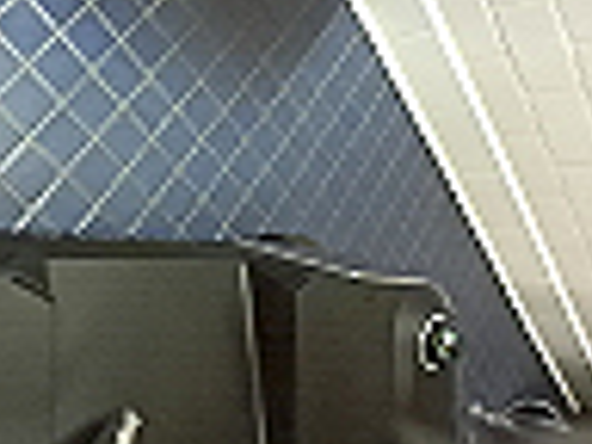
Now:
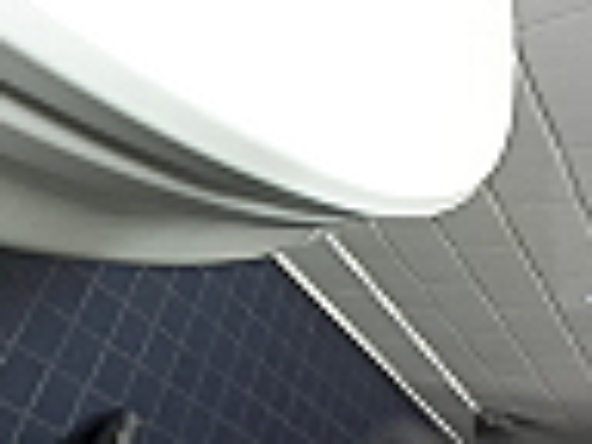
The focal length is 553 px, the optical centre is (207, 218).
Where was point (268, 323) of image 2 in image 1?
[404, 180]
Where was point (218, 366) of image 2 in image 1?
[360, 197]
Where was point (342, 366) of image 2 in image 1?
[457, 245]
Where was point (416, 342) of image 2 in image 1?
[533, 234]
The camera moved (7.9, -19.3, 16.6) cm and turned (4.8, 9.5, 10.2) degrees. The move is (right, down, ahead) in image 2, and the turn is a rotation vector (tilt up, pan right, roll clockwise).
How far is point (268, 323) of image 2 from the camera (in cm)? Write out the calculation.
In image 1: (404, 180)
Lens distortion: small
With the camera's turn undone = (404, 180) rotated by (-4.8, -9.5, -10.2) degrees = (300, 202)
Disparity in y = 202 - 323 = -121 px
Pixels from centre = 202 - 218 = -16 px
Depth = (focal length * move down - pixels from centre * move ahead) / disparity = (553 * (-19.3) - (-16) * 16.6) / (-121) = (-10672.9 - (-265.6)) / (-121) = -10407.3 / (-121) = 86.0 cm
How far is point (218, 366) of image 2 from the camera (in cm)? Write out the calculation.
In image 1: (360, 197)
Lens distortion: small
With the camera's turn undone = (360, 197) rotated by (-4.8, -9.5, -10.2) degrees = (263, 225)
Disparity in y = 225 - 366 = -141 px
Pixels from centre = 225 - 218 = 7 px
Depth = (focal length * move down - pixels from centre * move ahead) / disparity = (553 * (-19.3) - 7 * 16.6) / (-141) = (-10672.9 - 116.2) / (-141) = -10789.1 / (-141) = 76.5 cm
